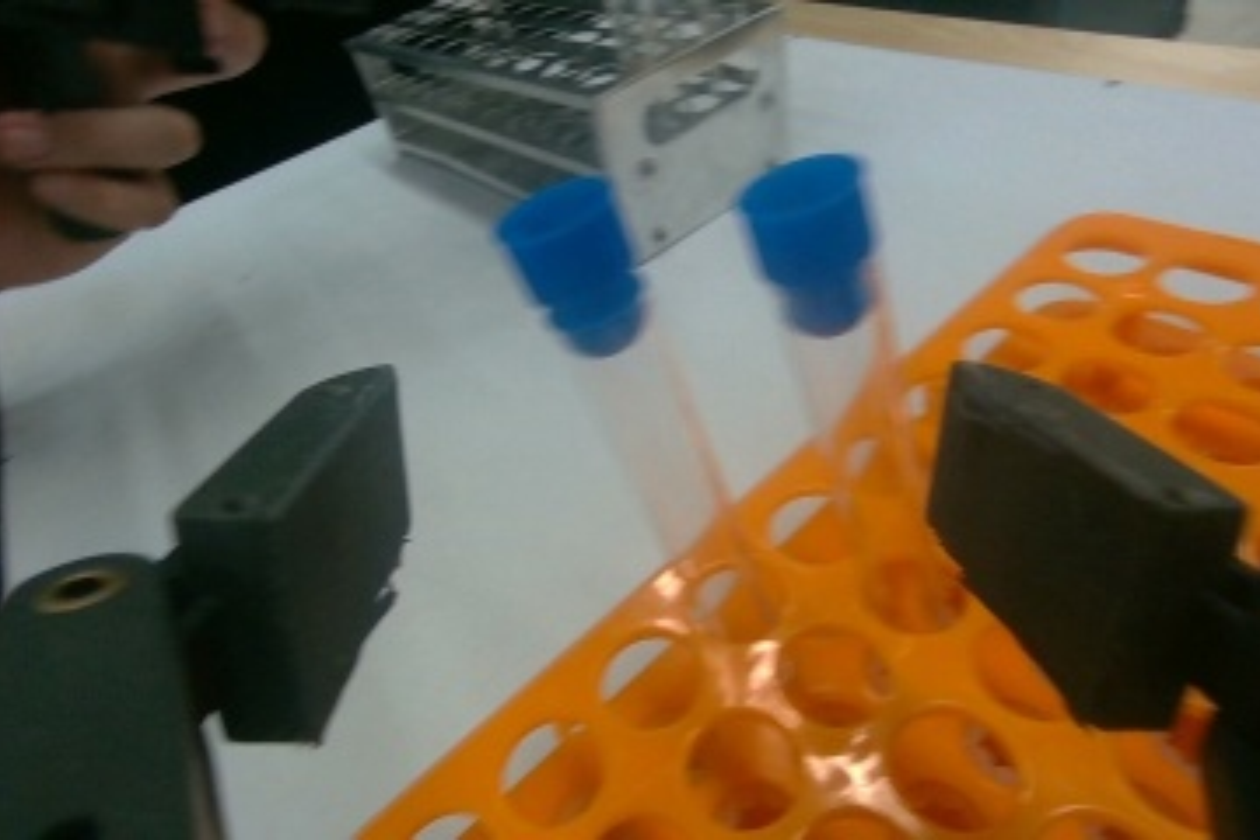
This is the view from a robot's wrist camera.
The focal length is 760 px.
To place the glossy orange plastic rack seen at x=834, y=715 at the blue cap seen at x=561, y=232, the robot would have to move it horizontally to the left in the image.
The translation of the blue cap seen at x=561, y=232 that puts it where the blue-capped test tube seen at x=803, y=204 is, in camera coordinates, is 2.9 cm right, 0.4 cm up and 0.1 cm forward.
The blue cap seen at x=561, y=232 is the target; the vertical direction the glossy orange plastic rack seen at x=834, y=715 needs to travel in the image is up.
